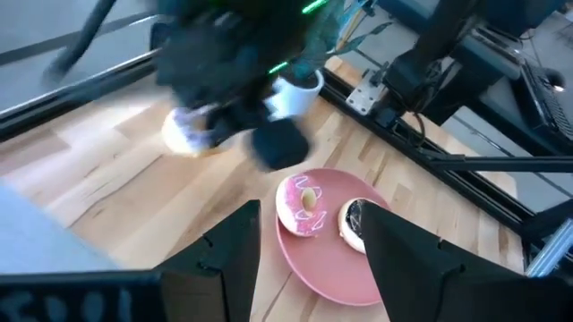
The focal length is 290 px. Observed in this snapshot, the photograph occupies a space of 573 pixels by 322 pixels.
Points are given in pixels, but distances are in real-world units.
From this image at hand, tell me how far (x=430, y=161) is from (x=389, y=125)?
0.111 m

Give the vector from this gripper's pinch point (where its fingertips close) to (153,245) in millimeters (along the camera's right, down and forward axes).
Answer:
(-165, 74, 221)

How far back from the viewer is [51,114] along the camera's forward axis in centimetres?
38.3

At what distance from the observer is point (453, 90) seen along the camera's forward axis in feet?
2.416

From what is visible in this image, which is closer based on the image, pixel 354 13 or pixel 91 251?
pixel 91 251

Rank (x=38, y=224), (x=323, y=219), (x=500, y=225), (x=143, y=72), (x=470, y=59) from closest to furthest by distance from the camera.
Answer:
(x=38, y=224)
(x=323, y=219)
(x=143, y=72)
(x=500, y=225)
(x=470, y=59)

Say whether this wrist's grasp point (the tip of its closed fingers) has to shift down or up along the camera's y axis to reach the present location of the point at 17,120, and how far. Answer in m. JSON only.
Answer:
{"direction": "up", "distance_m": 0.073}

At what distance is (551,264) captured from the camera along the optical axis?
49.0 cm

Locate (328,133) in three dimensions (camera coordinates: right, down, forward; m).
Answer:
(0.077, -0.059, 0.567)

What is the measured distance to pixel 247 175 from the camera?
436 mm

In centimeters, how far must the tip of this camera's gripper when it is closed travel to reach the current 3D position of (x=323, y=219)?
29.7

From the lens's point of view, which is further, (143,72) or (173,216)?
(143,72)

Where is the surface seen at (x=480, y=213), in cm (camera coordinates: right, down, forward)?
(39.3, 10.1, 58.9)

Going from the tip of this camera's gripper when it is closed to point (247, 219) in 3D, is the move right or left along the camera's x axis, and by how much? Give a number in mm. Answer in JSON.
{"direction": "left", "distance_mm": 23}

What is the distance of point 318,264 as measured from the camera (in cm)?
38.0

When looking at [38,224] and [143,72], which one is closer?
[38,224]

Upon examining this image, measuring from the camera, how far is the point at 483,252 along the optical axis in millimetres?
519

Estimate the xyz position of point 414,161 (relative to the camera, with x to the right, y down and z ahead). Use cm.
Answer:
(26.7, -0.6, 61.2)

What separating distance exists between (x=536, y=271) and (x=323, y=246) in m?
0.390

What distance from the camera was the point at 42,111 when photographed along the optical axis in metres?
0.374

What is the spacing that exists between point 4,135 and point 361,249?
46.9 centimetres

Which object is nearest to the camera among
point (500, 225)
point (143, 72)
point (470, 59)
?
point (143, 72)

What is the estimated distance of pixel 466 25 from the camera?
1.412 ft

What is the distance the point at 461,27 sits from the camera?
0.425 m

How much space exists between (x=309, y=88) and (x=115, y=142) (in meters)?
0.329

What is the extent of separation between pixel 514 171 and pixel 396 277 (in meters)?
0.650

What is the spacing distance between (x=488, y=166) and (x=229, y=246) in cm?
66.5
